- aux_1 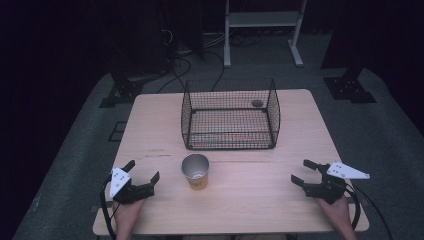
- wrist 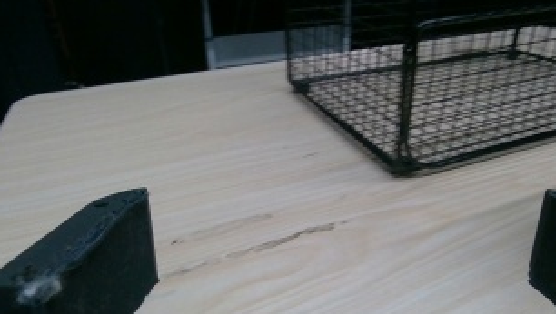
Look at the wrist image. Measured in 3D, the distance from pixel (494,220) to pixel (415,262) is 0.062 meters.
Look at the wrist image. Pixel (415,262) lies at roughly 0.191 meters from the camera.
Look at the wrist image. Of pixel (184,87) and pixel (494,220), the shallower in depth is pixel (494,220).
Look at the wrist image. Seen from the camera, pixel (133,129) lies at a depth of 0.362 meters.
